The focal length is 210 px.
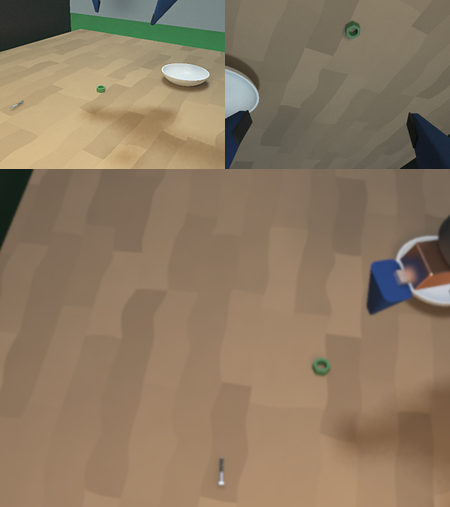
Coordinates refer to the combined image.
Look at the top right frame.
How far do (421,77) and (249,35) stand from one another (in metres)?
0.300

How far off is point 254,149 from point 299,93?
0.216 meters

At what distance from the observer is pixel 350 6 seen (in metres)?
0.270

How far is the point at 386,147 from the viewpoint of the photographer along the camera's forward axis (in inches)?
23.27

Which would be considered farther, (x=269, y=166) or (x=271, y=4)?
(x=269, y=166)

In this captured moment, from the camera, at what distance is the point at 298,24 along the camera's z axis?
0.915 ft

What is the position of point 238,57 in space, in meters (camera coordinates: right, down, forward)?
(-0.139, -0.039, 0.305)

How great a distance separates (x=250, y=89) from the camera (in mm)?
339

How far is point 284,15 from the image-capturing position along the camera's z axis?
0.268m

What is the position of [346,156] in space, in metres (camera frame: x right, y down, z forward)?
(0.025, 0.207, 0.598)

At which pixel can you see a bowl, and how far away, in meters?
[225,91], 0.344 meters

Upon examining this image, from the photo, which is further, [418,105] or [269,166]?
[269,166]

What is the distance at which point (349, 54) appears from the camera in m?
0.327

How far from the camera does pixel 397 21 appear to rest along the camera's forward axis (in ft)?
0.965

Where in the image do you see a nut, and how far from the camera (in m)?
[351,26], 0.280 m

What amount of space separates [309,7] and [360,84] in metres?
0.171

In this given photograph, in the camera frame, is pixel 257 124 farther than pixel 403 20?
Yes

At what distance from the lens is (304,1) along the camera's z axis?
25.8 centimetres

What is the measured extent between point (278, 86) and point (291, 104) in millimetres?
52
